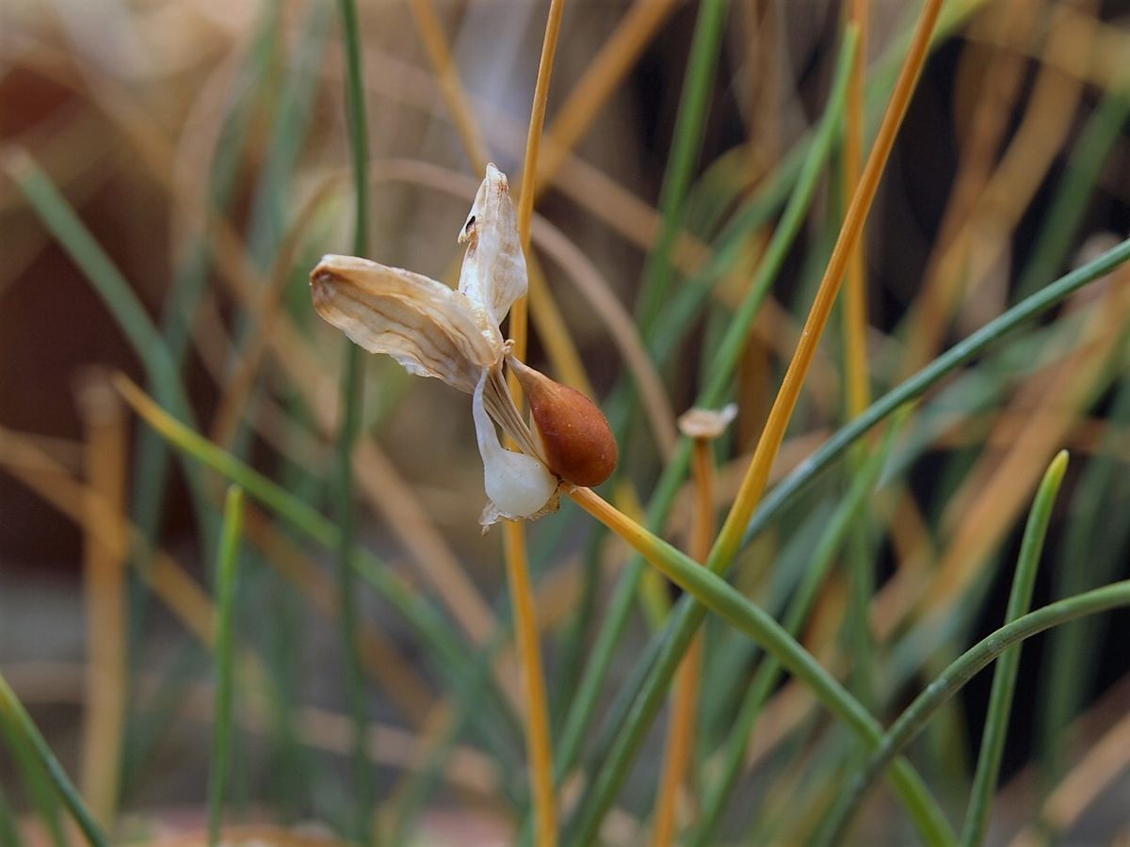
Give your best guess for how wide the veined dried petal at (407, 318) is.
4mm.
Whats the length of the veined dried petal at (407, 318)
10mm.
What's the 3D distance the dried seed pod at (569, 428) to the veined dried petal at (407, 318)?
10mm.
